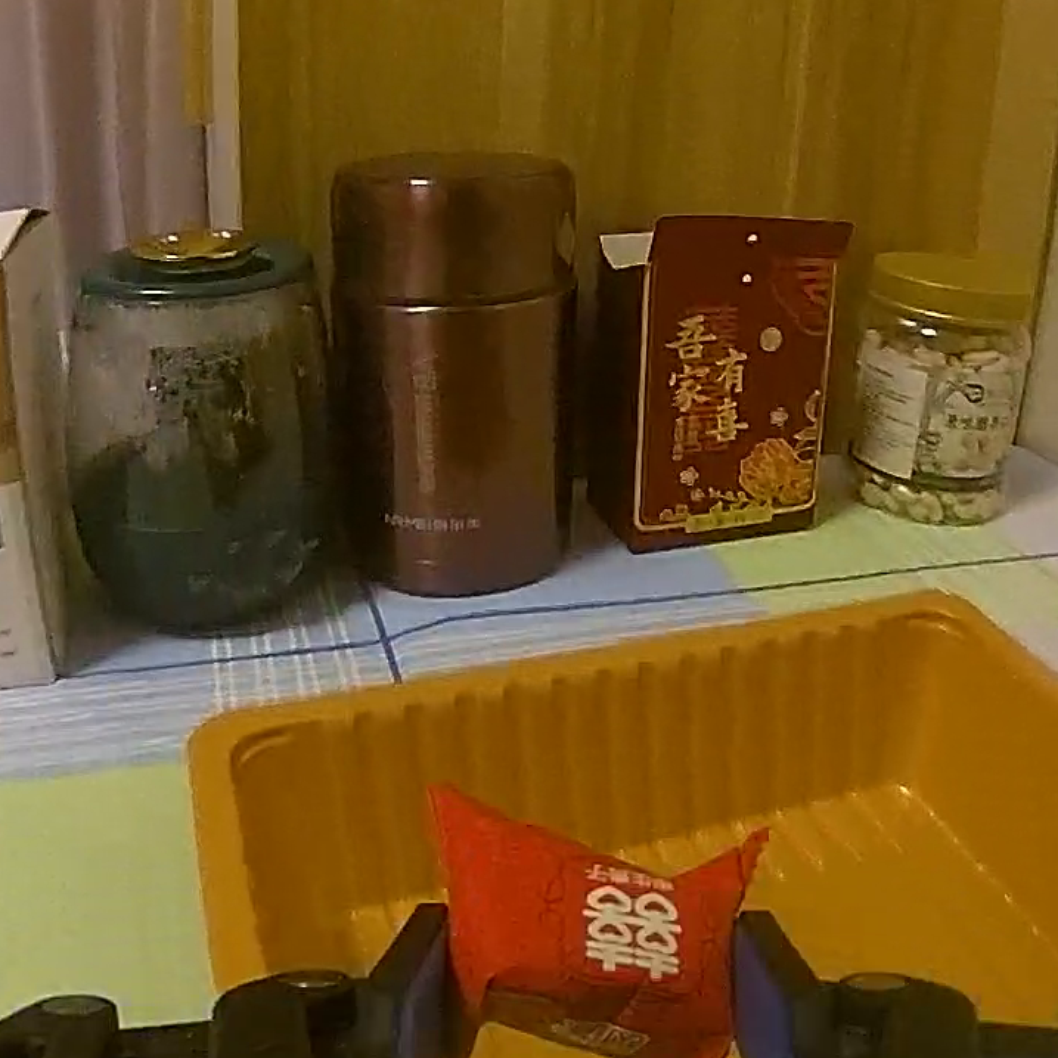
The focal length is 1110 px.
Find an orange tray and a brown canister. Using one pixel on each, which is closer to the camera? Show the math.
Orange tray: pixel (967, 827), depth ≈ 36.7 cm
Brown canister: pixel (450, 247), depth ≈ 43.6 cm
Depths: 36.7 < 43.6
Closer: orange tray
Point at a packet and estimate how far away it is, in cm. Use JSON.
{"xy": [573, 946], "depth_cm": 14.2}
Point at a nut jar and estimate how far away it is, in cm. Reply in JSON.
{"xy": [942, 354], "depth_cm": 55.4}
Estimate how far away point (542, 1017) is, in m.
0.141
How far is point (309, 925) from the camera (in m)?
0.315
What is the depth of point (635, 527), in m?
0.539
